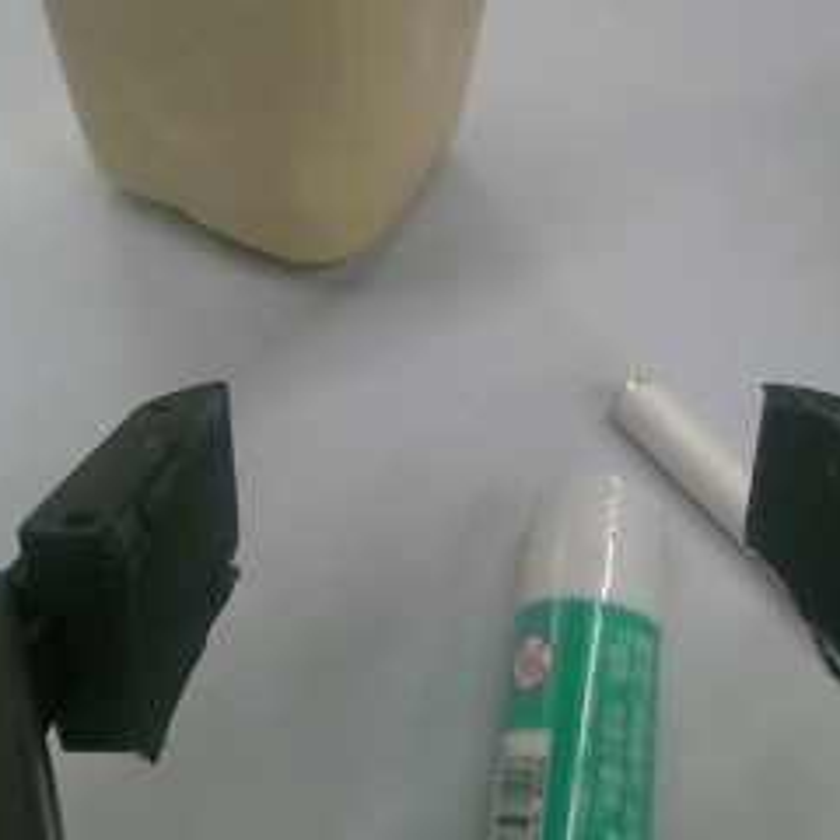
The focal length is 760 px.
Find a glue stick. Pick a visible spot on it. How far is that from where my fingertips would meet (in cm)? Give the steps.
Where the fingertips would meet: pixel (484, 433), depth: about 11.2 cm
Glue stick: pixel (582, 673), depth: about 12.1 cm
Forward = object depth - fingertip depth = 12.1 - 11.2 = 0.9 cm
Right of the fingertips: about 1.7 cm
Down from the fingertips: about 3.8 cm
Straight-line distance = sqrt(forward^2 + right^2 + down^2) = sqrt(0.9^2 + 1.7^2 + 3.8^2) = 4.3 cm
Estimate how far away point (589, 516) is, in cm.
13.7
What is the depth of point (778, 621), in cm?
15.6
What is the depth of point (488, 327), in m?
0.189
